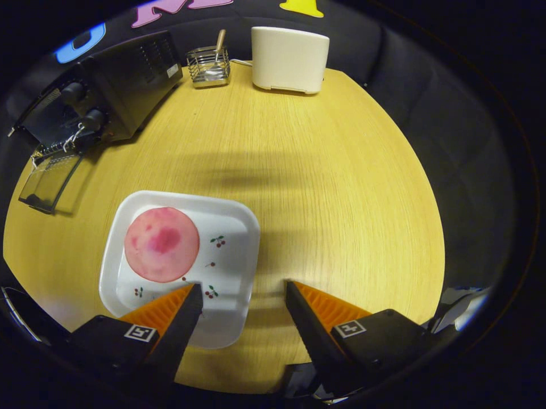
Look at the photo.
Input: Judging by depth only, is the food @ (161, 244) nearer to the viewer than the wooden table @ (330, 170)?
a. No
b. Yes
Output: b
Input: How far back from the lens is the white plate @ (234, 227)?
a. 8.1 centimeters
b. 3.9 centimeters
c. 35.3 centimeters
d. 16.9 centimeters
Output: d
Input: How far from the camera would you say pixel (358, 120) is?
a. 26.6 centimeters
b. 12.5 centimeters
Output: a
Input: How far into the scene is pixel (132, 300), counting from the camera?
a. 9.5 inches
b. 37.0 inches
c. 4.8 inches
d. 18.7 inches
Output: c
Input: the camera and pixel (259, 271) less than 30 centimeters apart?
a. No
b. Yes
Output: b
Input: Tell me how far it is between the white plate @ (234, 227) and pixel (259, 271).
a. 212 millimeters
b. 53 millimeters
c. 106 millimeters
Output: b
